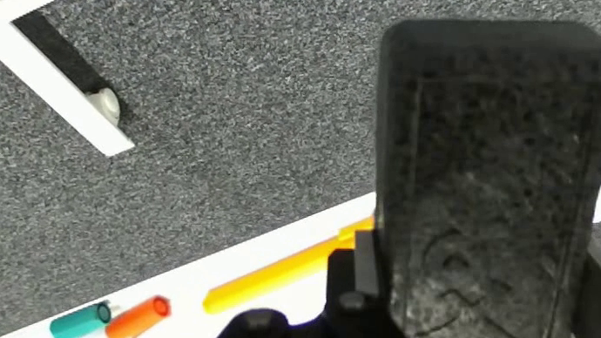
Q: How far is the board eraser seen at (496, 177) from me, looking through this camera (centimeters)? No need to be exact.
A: Around 13 centimeters.
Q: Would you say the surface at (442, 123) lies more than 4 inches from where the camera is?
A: Yes.
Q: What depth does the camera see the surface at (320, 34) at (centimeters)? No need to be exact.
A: Around 121 centimeters.
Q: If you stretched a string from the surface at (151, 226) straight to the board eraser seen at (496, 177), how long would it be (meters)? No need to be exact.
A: Around 1.51 meters.
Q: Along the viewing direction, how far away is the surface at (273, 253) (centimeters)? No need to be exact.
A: Around 38 centimeters.
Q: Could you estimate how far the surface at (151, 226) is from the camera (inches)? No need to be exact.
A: Around 62 inches.
